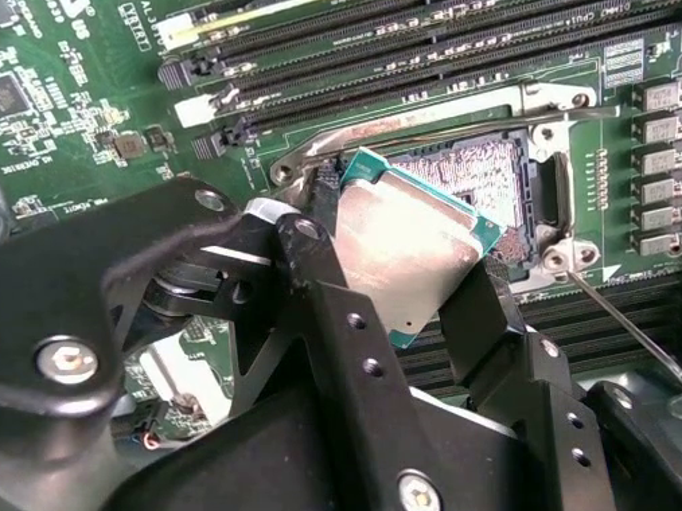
Could you check which is nearer to the camera, the spot at pixel x=464, y=27 or the spot at pixel x=437, y=365?
=> The spot at pixel x=464, y=27 is the nearer one.
At what distance from the camera does the spot at pixel x=562, y=412 appear?
=> Around 0.091 m.
Which is the more distant of the spot at pixel x=334, y=14 and the spot at pixel x=98, y=293?
=> Farther: the spot at pixel x=334, y=14
depth from camera for the spot at pixel x=143, y=250
=> Depth: 0.089 m.
Distance from the spot at pixel x=334, y=14 to the spot at pixel x=562, y=412?
=> About 0.116 m apart.
